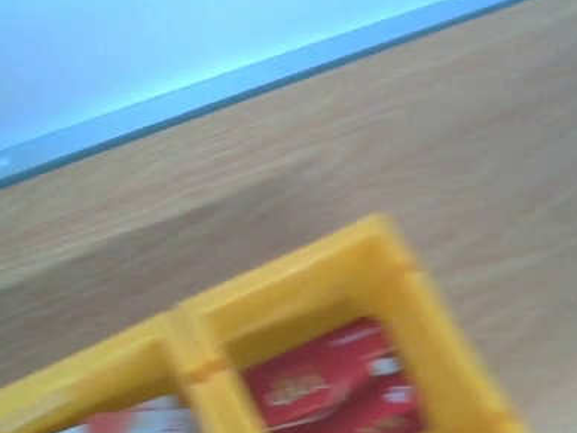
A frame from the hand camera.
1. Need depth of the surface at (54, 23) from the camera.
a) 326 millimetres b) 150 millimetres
a
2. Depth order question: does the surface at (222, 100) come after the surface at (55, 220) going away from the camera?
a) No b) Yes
b
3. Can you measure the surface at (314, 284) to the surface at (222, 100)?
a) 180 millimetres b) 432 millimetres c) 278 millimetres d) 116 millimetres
a
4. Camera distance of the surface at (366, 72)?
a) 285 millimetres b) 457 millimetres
b
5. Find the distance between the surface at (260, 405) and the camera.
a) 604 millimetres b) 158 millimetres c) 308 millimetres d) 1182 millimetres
c
